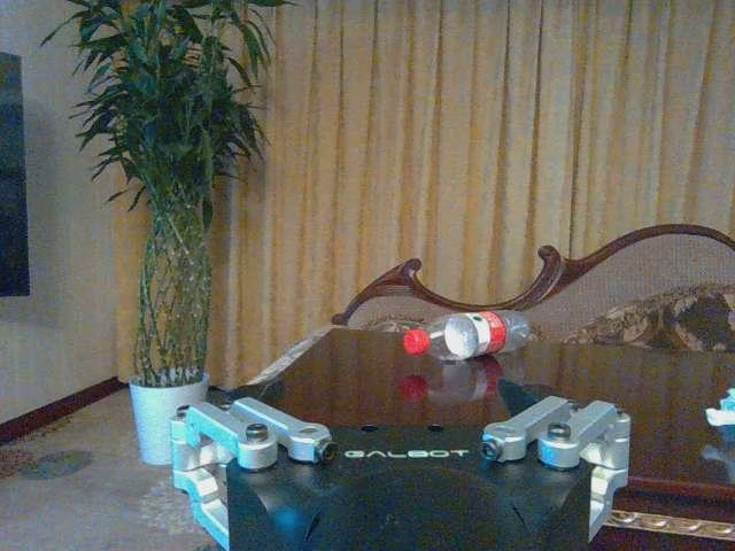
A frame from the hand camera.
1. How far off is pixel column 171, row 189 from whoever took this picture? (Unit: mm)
Looks like 1874 mm.
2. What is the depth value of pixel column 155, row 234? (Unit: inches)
That's 73.9 in.
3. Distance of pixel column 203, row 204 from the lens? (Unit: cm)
Somewhere near 207.6 cm.
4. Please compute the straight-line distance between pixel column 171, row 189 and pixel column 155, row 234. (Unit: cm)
Around 19.8 cm.
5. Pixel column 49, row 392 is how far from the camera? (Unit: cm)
Its depth is about 228.3 cm.
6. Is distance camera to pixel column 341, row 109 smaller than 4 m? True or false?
True.
